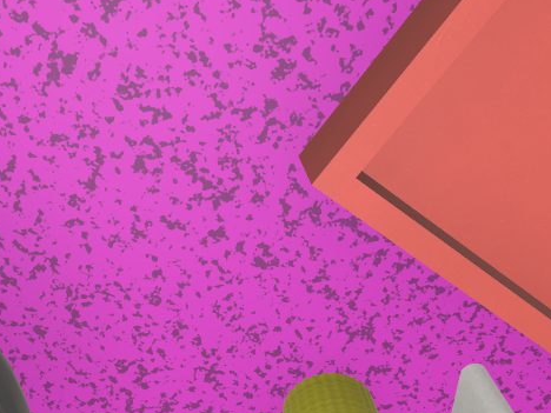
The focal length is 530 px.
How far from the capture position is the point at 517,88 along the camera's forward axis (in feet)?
0.454

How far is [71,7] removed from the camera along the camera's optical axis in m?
0.124

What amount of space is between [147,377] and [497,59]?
13.5 centimetres

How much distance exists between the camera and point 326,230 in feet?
0.498

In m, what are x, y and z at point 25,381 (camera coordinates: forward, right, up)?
(0.162, -0.079, -0.055)

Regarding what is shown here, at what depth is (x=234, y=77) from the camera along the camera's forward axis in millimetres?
134

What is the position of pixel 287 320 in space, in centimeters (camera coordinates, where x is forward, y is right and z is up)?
(16.2, 0.4, -3.5)

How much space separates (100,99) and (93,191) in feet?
0.083

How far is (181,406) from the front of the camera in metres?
0.170

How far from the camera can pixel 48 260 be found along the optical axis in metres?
0.148

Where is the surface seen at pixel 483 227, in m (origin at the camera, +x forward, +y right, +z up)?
(0.152, 0.058, -0.006)

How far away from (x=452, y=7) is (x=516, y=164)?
0.054 meters

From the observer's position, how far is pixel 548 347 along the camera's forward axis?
0.469 ft

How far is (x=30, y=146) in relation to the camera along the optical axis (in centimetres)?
13.5

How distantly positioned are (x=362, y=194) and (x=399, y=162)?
26 millimetres

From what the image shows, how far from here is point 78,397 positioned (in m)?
0.166
